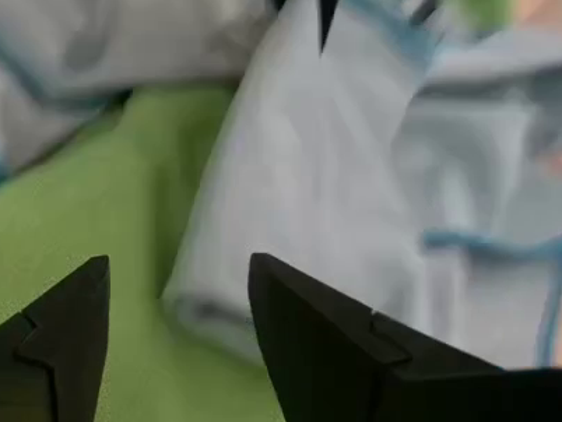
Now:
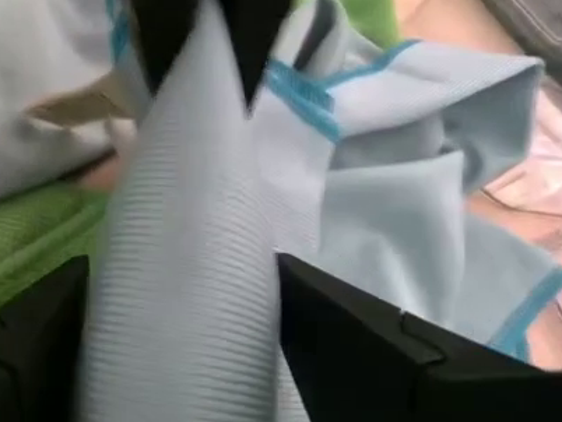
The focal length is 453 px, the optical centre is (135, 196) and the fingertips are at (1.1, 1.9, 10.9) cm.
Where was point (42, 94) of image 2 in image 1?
[223, 13]
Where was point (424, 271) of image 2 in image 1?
[476, 187]
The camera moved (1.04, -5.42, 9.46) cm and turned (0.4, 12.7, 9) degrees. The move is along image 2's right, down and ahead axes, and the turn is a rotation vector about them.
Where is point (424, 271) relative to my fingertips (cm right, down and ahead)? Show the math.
Match in image 1: (476, 187)
Lens distortion: small
Corrected for the turn = (476, 187) rotated by (-0.4, -12.7, -9) degrees = (335, 152)
Shift in y = 152 - 271 = -119 px
Pixels from centre = 152 - 196 = -44 px
Depth = (focal length · move down - pixels from centre · move ahead) / shift = (453 · (-5.42) - (-44) · 9.46) / (-119) = (-2455.26 - (-416.24)) / (-119) = -2039.02 / (-119) = 17.1 cm
Right of the camera = (x - centre x) · depth / focal length = (424 - 135) · 17.1 / 453 = 10.9 cm
Down from the camera = (y - centre y) · depth / focal length = (271 - 196) · 17.1 / 453 = 2.8 cm
Offset = (right, down, depth) - fingertips = (10.9, 2.8, 17.1) - (1.1, 1.9, 10.9) = (9.8, 0.9, 6.2) cm
Between the fingers? no
